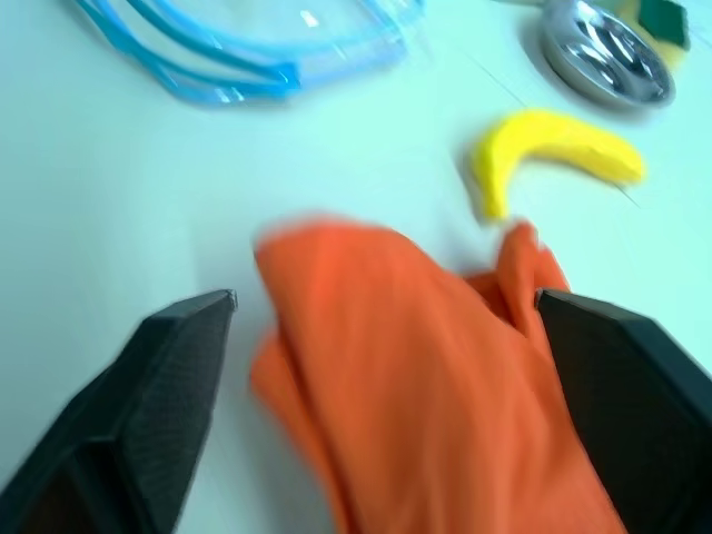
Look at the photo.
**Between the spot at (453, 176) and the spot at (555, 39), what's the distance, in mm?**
240 millimetres

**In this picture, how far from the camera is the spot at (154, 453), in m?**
0.063 metres

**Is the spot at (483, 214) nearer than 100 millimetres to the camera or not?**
No

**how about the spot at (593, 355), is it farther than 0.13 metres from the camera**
No

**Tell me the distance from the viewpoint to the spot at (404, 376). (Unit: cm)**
15.6 centimetres

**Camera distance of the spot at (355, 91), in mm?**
325 millimetres

